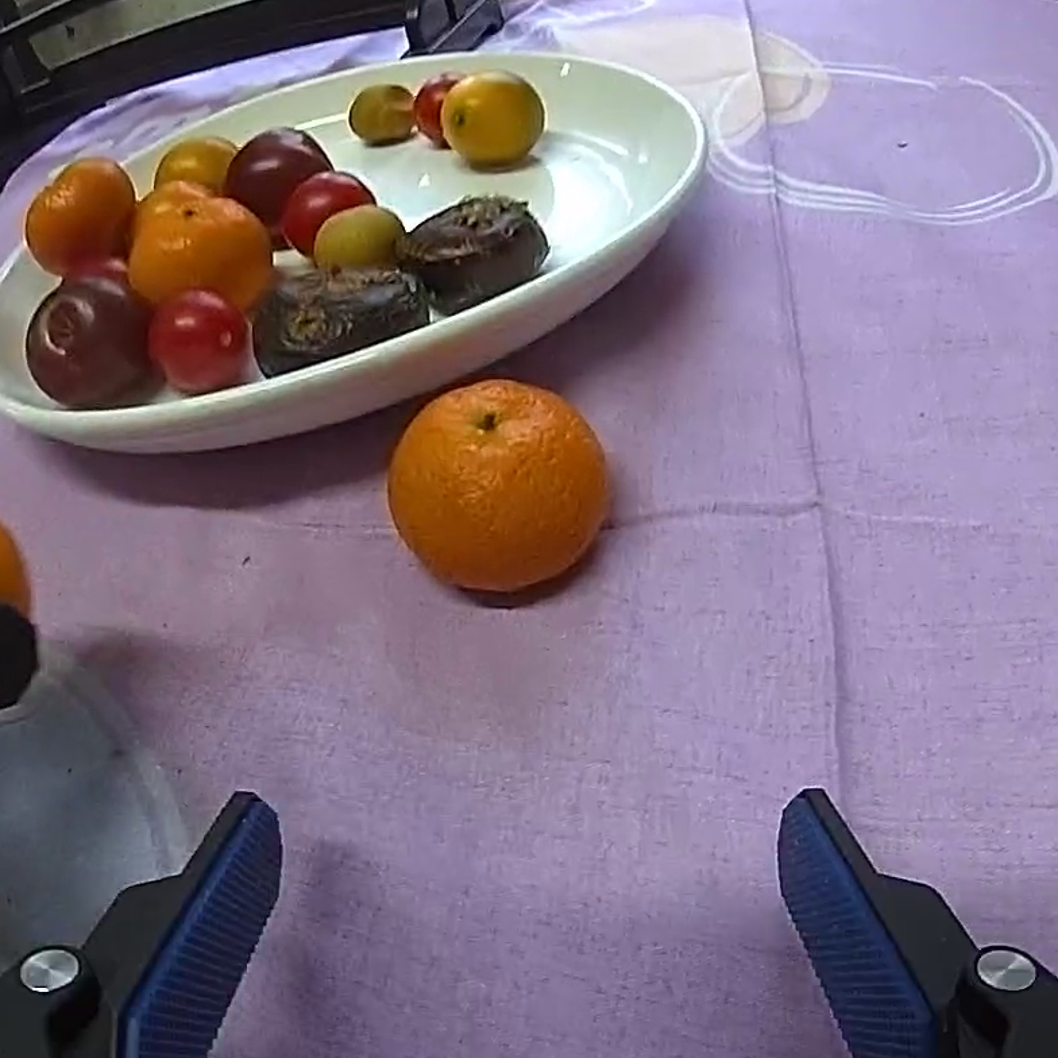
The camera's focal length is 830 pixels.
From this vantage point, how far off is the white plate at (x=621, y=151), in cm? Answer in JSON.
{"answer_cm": 26.2}
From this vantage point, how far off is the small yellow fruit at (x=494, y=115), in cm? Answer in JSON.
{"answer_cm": 26.2}
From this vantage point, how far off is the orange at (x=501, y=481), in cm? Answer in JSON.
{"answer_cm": 15.1}
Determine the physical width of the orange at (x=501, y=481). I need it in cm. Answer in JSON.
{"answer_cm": 4.2}
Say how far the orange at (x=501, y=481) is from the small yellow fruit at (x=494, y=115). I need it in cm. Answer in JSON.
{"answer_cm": 18.6}
